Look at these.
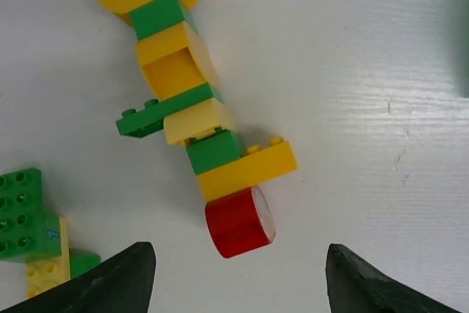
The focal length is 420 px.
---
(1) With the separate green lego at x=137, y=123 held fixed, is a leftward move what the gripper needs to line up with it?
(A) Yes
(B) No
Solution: (A)
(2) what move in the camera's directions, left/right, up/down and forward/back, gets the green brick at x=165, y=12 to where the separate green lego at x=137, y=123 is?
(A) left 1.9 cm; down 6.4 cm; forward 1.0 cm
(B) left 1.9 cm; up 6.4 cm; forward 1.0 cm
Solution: (A)
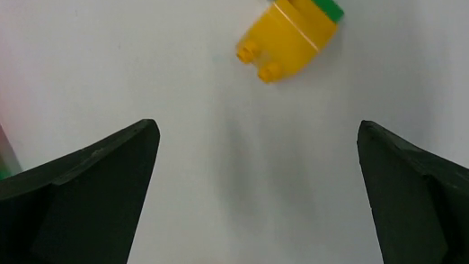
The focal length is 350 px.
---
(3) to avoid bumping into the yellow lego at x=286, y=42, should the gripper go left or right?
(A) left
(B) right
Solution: (A)
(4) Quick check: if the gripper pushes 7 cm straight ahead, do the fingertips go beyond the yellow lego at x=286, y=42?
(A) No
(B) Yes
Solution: (B)
